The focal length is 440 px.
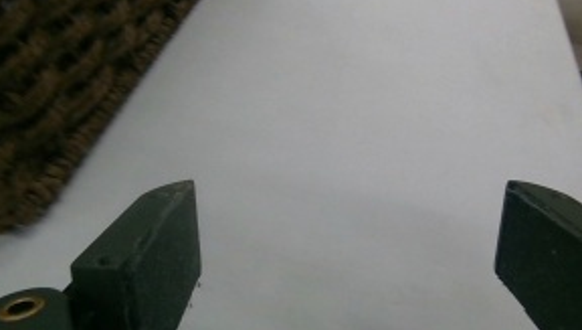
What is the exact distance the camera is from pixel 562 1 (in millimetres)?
1736

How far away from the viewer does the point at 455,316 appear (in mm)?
128

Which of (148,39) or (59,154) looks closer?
(59,154)

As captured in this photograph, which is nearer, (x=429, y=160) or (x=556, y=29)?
(x=429, y=160)

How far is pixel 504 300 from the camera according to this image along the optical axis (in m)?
0.13

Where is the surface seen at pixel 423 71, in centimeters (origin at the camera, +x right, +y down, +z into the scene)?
(6.5, -4.5, 21.4)

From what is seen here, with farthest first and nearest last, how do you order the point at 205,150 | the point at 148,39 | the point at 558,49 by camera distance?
the point at 558,49 → the point at 148,39 → the point at 205,150

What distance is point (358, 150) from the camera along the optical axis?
6.87 inches

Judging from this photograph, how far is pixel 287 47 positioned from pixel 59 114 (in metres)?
0.11

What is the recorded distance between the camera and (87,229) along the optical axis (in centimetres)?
14.6

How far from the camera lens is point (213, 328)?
124 mm

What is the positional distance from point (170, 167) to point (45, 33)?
5.7 cm

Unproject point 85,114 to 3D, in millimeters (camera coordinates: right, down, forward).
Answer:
(-74, -18, 164)

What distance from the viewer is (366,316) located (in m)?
0.13

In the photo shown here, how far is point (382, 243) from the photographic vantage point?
0.476 feet

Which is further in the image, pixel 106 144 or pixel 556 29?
pixel 556 29

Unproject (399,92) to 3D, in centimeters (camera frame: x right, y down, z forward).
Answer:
(5.0, -3.3, 20.1)

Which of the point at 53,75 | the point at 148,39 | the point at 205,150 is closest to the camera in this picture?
the point at 53,75

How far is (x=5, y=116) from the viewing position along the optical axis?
0.13 meters

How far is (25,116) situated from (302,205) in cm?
9.0

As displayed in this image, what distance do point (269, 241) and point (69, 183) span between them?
7.5 centimetres

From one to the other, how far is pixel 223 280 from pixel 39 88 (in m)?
0.08

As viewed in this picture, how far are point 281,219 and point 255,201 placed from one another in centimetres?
1.2
